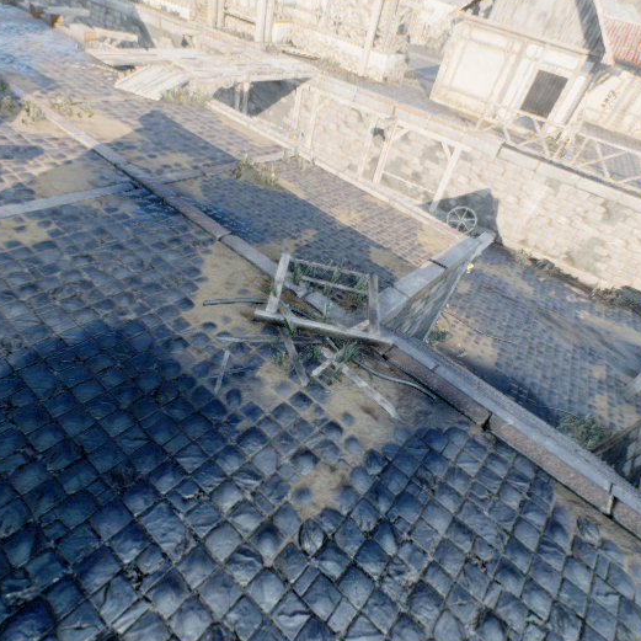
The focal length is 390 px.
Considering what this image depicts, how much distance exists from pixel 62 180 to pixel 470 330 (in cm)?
1031

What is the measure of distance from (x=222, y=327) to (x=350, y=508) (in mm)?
2587

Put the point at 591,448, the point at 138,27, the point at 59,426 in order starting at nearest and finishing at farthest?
the point at 59,426, the point at 591,448, the point at 138,27

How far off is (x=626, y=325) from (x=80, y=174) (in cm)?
1645

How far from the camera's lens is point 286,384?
4.43 m

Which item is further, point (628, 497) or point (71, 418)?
point (628, 497)

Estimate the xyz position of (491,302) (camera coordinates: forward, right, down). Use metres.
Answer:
(12.93, 5.60, -0.57)

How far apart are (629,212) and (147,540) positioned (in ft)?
55.8

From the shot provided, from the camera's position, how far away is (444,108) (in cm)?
1751

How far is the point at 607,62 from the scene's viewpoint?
46.6ft

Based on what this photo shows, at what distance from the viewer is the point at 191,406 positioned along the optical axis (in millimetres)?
3961

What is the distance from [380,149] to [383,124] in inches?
82.1

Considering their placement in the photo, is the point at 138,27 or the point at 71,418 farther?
the point at 138,27

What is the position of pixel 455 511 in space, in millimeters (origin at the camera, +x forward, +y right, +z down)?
(3711, 1302, 1842)

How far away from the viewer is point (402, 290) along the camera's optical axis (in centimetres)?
635

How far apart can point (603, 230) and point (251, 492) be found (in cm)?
1612

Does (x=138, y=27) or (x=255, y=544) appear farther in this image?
(x=138, y=27)

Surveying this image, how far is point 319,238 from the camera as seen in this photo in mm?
7075

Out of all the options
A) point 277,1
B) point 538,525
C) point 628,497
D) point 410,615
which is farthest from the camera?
point 277,1

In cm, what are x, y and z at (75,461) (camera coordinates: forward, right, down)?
(332, -210, 122)

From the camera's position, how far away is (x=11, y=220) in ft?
18.3

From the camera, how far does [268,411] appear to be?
4109mm

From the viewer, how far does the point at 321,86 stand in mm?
16679
